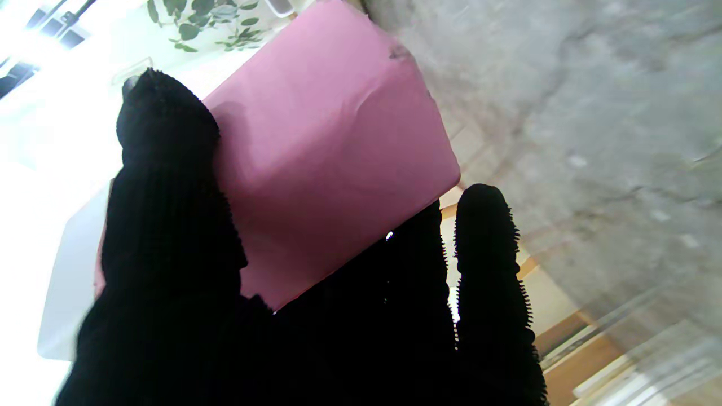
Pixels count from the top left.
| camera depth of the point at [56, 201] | 71.0 centimeters |
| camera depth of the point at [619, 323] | 29.8 centimeters |
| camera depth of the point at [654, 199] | 15.2 centimeters |
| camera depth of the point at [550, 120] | 18.5 centimeters |
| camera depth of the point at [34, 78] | 97.4 centimeters |
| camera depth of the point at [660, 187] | 14.3 centimeters |
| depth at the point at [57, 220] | 67.3 centimeters |
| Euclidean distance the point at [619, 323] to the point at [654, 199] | 21.7 centimeters |
